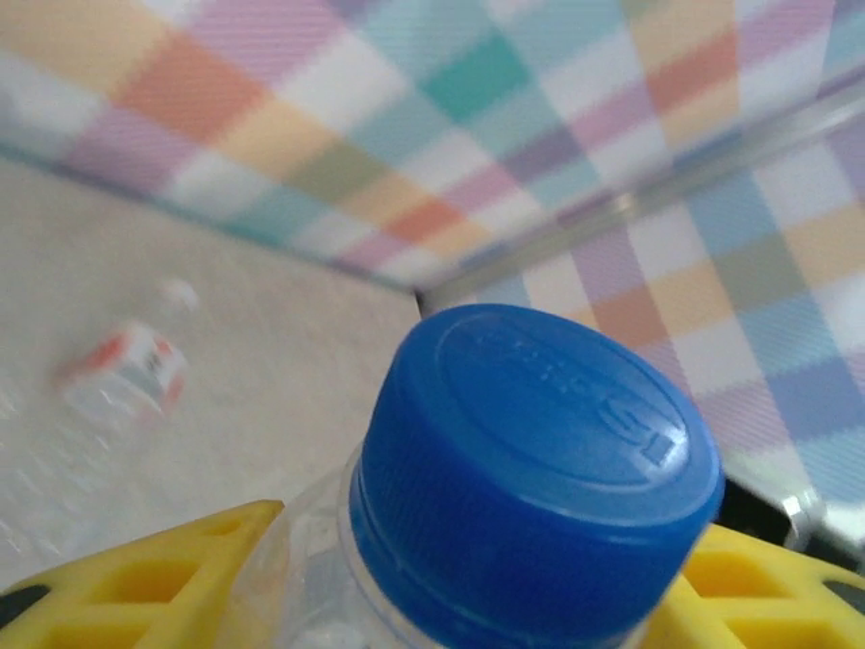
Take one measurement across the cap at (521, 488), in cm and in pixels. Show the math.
Actual span ≈ 3.7 cm
Edges: (378, 397), (670, 583)
Span in the image = sqrt((670 - 378)^2 + (583 - 397)^2) = 346 px
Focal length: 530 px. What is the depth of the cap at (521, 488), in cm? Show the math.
Distance from the camera = focal length * actual span / span in the image = 530 * 3.7 / 346 = 5.7 cm
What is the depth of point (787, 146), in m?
0.691
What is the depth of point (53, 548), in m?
0.335
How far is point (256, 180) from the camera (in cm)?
53.7
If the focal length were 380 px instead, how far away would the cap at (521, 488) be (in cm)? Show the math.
Distance from the camera = focal length * actual span / span in the image = 380 * 3.7 / 346 = 4.1 cm
